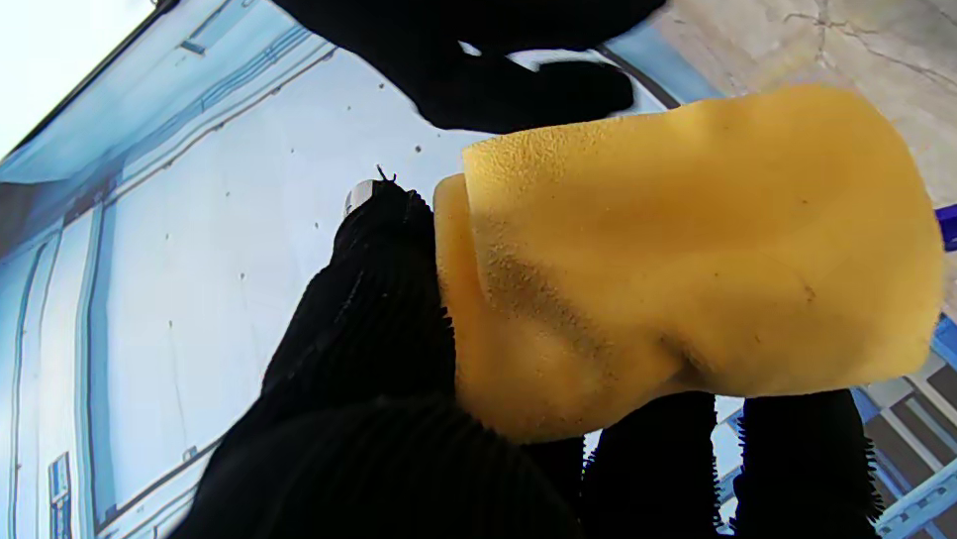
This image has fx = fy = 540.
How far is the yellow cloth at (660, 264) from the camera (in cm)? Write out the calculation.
Real size ≈ 6.8 cm
Edge pixels: (445, 301), (935, 218)
Size in pixels = sqrt((935 - 445)^2 + (301 - 218)^2) = 497 px
Distance from the camera = focal length * real size / size in pixels = 540 * 6.8 / 497 = 7.4 cm
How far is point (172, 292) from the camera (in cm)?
68.9
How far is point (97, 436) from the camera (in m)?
0.611
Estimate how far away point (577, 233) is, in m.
0.077
